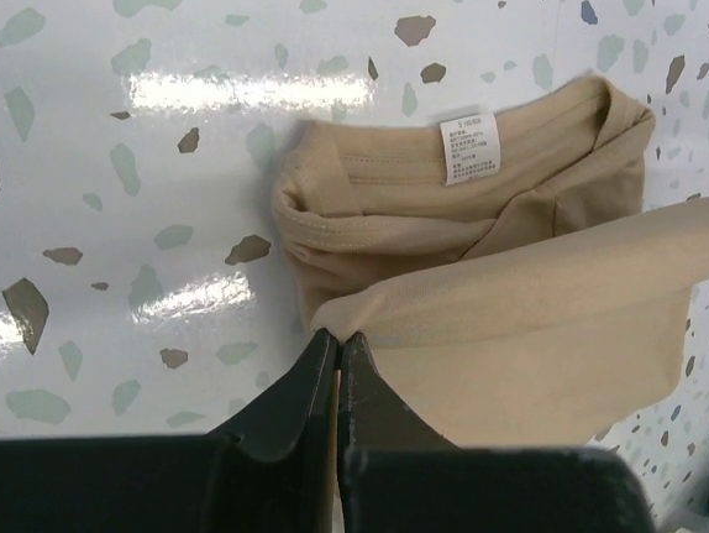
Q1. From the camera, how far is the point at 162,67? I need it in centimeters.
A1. approx. 16 centimeters

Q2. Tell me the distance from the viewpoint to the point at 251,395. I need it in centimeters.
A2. approx. 22 centimeters

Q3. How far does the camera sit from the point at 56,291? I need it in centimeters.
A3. approx. 17 centimeters

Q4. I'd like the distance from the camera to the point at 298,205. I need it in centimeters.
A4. approx. 19 centimeters

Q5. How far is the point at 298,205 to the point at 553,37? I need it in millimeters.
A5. approx. 163 millimeters

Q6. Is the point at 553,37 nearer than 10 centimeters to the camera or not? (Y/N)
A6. N

